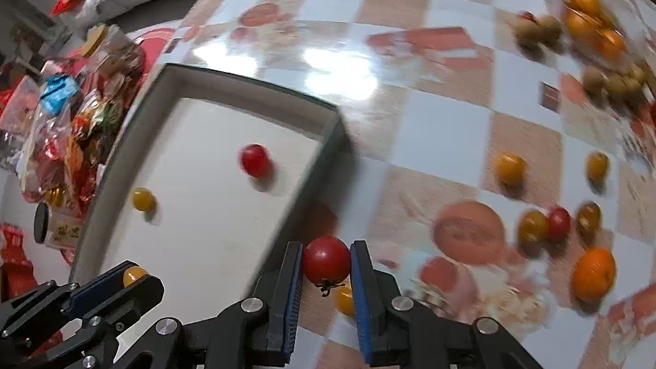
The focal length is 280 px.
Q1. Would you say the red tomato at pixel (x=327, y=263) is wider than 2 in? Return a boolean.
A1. false

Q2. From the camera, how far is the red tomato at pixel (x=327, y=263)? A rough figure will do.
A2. approximately 10 cm

